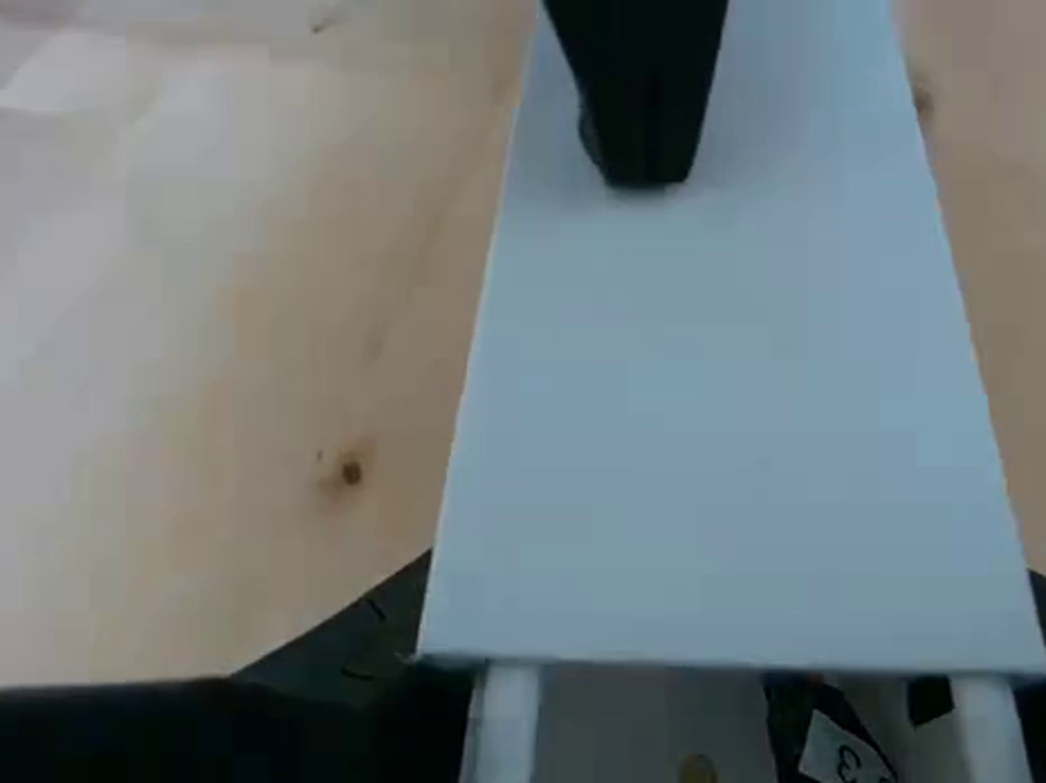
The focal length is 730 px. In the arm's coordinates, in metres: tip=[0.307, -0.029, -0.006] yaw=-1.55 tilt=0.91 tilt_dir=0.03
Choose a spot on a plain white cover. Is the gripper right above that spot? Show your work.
Plain white cover: at (726, 496)
Going straight down, the gripper lands at: (701, 536)
Error right in the image ≈ 0.000 m
Error up in the image ≈ -0.012 m, after correcting for the viewing angle (in raw pixels, the point is above the landing spot)
Image right, in the arm's axes = (cos(yaw), sin(yaw)) = (cos(-1.55), sin(-1.55)) = (0.021, -1.000)
Image up, in the arm's axes = (-sin(yaw), cos(yaw)) = (1.000, 0.021)
Move = error right × image right + error up × image up = 0.000 × (0.021, -1.000) + (-0.012) × (1.000, 0.021) = (-0.012, 0.000) m
Goal = tip + move = (0.307, -0.029) + (-0.012, 0.000) = (0.295, -0.029) m
Length of the move = √((-0.012)² + 0.000²) = 0.012 m
Lined up (within 0.02 m)? 0.012 < 0.02, so yes
